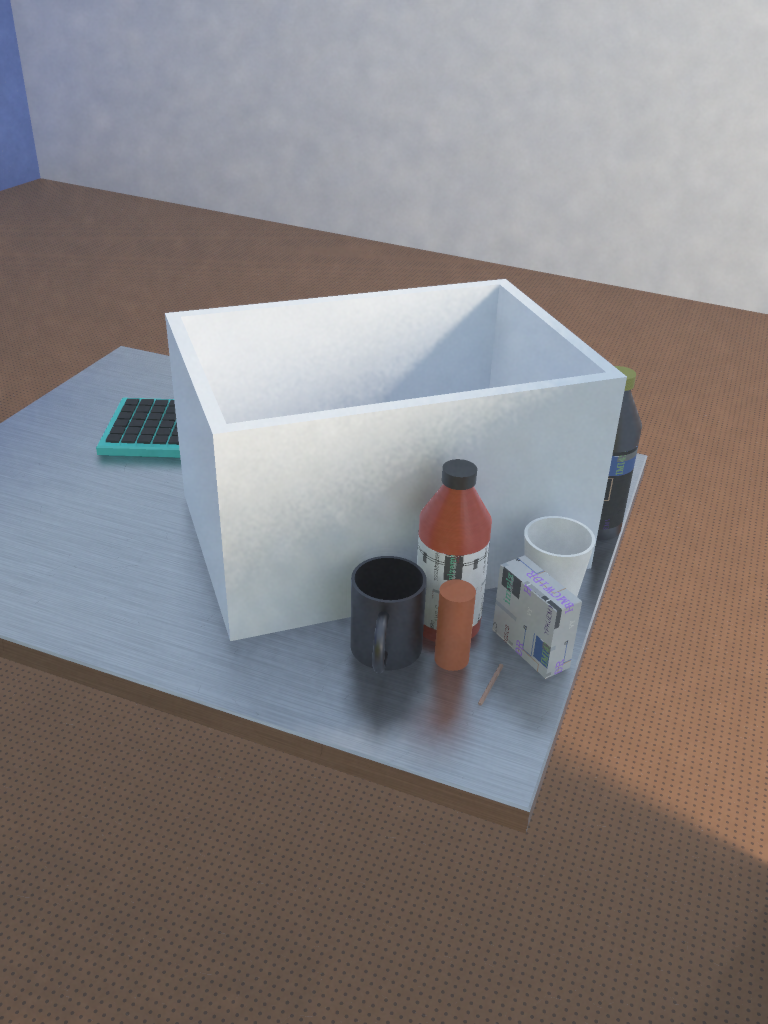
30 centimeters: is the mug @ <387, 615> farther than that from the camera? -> yes
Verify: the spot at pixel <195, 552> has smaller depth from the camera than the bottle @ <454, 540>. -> no
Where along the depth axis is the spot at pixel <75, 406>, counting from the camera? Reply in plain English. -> The distance between the lens and the spot at pixel <75, 406> is 125.4 centimeters.
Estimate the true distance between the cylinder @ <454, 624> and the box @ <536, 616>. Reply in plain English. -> The distance of the cylinder @ <454, 624> from the box @ <536, 616> is about 7.3 centimeters.
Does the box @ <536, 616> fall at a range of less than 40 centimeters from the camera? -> no
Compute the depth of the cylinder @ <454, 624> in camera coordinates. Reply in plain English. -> The range from the camera to the cylinder @ <454, 624> is 82.7 centimeters.
